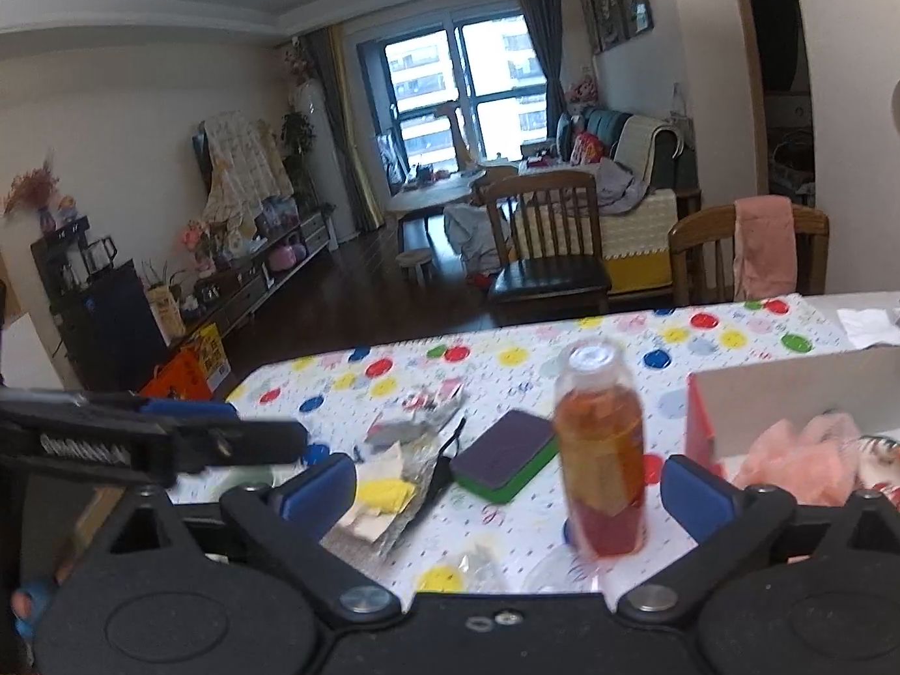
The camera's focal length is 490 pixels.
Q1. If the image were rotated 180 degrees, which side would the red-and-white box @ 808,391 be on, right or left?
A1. left

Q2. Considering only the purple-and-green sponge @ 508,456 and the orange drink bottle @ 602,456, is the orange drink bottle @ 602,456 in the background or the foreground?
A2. the foreground

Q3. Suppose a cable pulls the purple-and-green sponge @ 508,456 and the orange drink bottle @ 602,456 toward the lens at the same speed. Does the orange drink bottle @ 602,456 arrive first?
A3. yes

